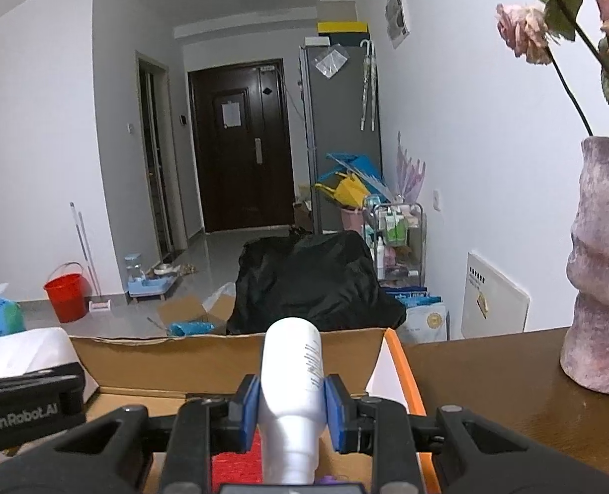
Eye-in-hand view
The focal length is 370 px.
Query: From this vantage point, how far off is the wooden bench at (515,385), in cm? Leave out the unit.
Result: 29.6
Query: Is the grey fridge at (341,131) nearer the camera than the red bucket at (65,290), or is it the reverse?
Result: red bucket
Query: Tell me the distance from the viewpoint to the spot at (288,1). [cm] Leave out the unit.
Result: 340.9
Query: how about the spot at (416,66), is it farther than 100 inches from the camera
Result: no
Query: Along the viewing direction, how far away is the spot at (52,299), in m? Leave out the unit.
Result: 2.170
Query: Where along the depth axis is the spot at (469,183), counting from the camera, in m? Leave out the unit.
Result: 1.207
